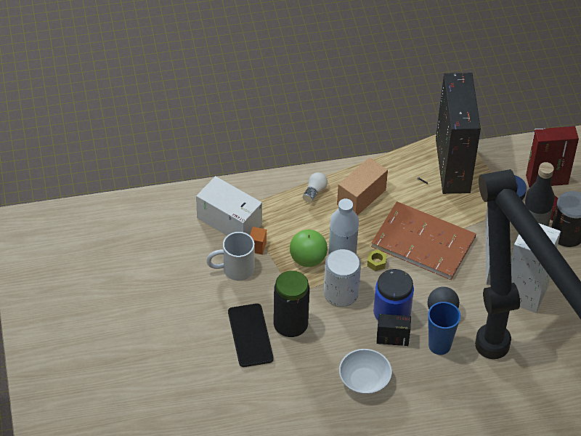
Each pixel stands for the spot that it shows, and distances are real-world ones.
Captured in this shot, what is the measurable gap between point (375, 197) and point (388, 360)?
44.7cm

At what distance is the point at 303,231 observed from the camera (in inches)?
142.24

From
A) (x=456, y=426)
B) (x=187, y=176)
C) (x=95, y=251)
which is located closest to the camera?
(x=456, y=426)

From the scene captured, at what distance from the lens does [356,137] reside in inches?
200.44

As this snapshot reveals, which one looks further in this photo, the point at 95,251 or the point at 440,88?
the point at 440,88

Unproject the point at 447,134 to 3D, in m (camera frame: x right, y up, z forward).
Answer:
(0.338, 0.181, 3.675)

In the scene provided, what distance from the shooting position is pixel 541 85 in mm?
5236

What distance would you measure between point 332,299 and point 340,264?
0.09m

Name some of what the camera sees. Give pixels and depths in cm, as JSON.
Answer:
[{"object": "phone", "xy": [250, 335], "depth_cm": 352.0}]

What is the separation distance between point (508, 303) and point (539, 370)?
203mm

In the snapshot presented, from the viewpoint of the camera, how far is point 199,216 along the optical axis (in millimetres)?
3707

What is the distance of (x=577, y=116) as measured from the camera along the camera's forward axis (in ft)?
16.93

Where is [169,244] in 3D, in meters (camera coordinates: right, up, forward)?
(-0.261, -0.057, 3.673)

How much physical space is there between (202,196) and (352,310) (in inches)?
16.08

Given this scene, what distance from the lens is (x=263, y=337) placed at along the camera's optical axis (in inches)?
138.47

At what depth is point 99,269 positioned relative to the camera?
11.900 ft

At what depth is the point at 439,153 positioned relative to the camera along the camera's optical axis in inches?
149.76

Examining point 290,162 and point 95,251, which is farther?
point 290,162
